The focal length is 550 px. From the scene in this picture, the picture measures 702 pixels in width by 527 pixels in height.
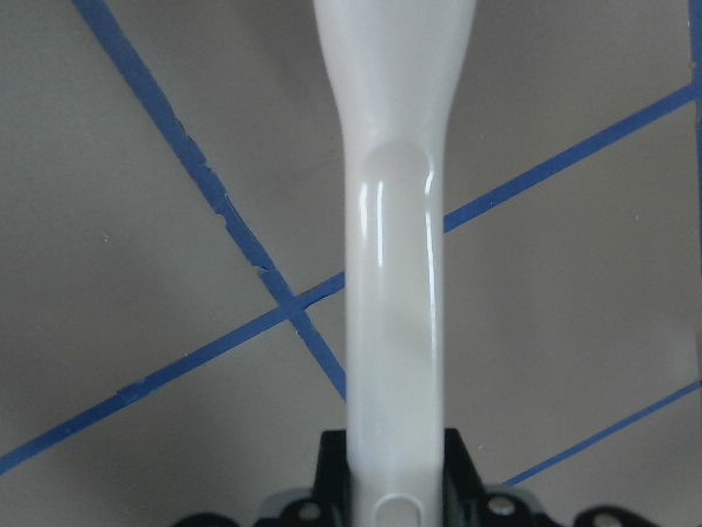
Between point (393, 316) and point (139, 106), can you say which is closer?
point (393, 316)

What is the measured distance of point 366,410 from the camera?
0.131m

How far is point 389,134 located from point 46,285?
0.200m

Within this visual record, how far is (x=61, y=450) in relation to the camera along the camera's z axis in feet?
0.990

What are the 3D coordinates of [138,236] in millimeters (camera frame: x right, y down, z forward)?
(-97, -12, 250)

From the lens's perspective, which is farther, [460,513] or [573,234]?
[573,234]

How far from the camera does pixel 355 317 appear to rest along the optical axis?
131mm

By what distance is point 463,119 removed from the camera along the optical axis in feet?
0.858

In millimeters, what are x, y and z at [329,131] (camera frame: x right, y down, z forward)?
(-10, -60, 248)

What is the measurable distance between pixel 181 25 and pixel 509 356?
0.866ft

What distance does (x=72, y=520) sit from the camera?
33.1cm

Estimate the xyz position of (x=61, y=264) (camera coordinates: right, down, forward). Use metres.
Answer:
(-0.131, 0.000, 0.248)

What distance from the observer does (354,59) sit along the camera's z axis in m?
0.121

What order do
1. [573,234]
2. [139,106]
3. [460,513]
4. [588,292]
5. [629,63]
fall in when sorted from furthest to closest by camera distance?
[588,292] > [573,234] > [629,63] > [139,106] > [460,513]

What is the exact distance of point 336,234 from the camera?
27.6 cm

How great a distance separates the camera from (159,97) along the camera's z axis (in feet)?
0.728

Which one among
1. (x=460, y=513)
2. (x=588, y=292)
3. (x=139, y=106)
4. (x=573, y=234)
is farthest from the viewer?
(x=588, y=292)

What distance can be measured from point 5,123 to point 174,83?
6.6 centimetres

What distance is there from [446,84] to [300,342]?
0.204 metres

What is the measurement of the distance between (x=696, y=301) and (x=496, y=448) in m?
0.170

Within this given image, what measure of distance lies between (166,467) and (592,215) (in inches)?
11.40

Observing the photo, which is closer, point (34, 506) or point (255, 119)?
point (255, 119)

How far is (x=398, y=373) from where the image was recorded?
0.129 metres
